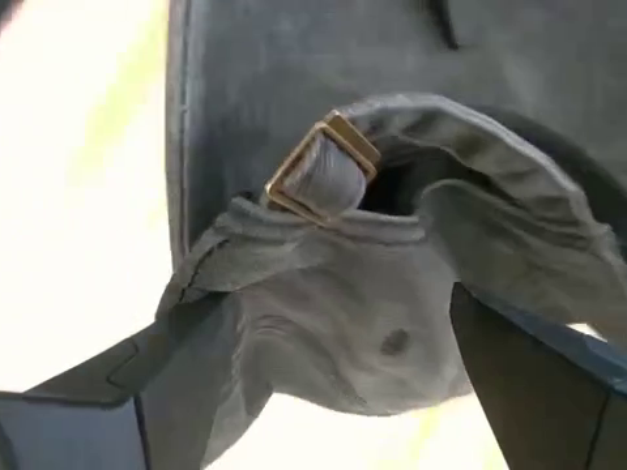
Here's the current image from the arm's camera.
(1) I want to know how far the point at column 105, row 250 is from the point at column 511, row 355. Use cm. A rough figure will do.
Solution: About 23 centimetres apart.
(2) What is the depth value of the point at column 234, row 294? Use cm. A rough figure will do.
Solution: Around 10 centimetres.
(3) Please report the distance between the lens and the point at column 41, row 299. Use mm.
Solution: 242 millimetres or so.
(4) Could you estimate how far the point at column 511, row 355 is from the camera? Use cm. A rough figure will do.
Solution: I'd say 8 centimetres.
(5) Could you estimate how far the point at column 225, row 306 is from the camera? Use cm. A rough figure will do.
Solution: Approximately 9 centimetres.
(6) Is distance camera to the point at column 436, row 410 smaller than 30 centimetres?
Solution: Yes
